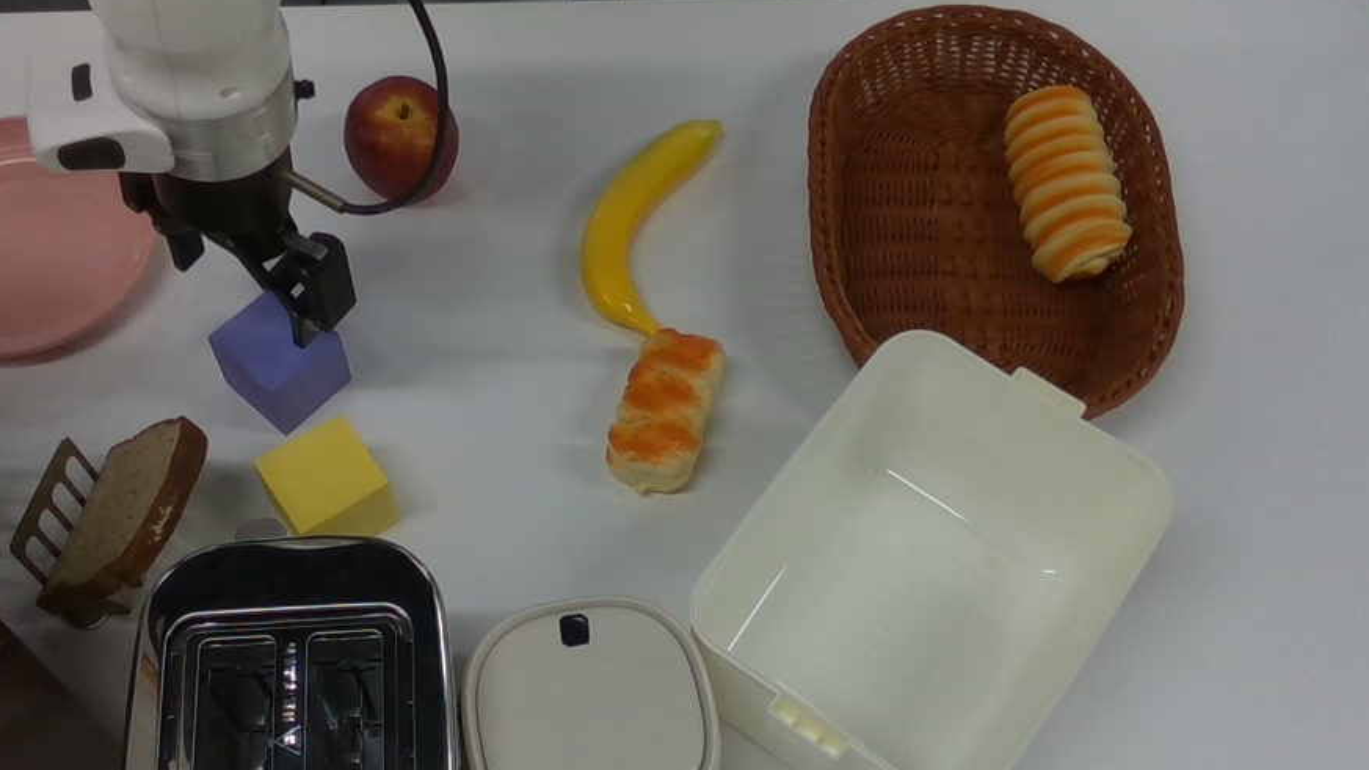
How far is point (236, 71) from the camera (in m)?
0.646
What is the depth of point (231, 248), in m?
0.788
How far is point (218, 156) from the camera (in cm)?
68.6
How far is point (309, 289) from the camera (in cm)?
78.8
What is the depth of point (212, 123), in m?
0.664
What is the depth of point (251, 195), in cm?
73.3
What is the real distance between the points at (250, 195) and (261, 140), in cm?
4.6
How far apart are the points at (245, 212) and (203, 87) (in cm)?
10.2
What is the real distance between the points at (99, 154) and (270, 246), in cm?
11.5
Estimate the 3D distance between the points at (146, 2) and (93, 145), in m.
0.105
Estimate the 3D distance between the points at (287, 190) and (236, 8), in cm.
15.7
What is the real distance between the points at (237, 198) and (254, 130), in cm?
5.6
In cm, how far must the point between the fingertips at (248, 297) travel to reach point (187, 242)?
4.9
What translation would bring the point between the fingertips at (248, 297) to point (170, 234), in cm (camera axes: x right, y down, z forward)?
-4.0, -3.3, -3.0
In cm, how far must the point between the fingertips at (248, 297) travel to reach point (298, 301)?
7.3
